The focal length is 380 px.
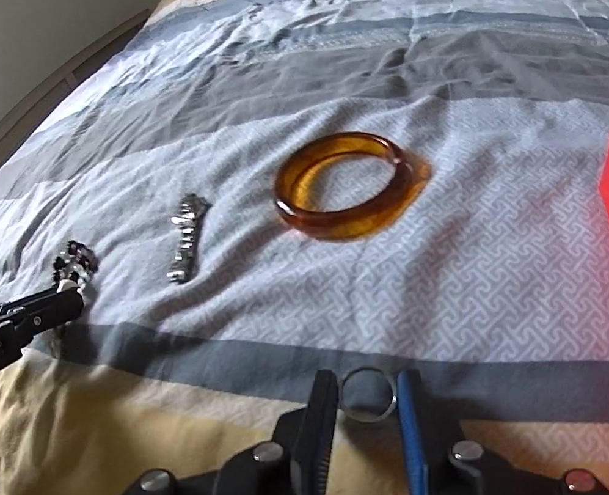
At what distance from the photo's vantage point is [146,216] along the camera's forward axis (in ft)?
0.806

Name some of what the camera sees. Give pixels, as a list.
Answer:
- small silver ring (369, 395)
- silver link bracelet (184, 237)
- amber bangle (348, 194)

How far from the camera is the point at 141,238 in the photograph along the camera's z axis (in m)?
0.230

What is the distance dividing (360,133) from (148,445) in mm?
197

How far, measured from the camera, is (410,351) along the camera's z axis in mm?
128

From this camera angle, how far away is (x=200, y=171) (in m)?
0.259

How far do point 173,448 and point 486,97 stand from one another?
0.269 metres

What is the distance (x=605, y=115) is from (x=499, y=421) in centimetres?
20.6

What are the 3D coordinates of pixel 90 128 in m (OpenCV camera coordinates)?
(-0.322, -0.179, 0.472)

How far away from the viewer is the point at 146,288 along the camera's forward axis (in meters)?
0.194

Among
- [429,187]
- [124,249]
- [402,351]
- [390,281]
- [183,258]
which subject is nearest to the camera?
[402,351]

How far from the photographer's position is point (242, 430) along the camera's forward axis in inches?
5.07

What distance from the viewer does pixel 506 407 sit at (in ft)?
0.334

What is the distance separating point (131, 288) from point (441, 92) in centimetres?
23.7

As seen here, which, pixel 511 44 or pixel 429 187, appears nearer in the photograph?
pixel 429 187

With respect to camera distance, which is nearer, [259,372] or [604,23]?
[259,372]

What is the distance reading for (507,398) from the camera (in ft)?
0.340

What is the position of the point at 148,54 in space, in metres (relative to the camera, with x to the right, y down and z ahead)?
(-0.399, -0.474, 0.778)
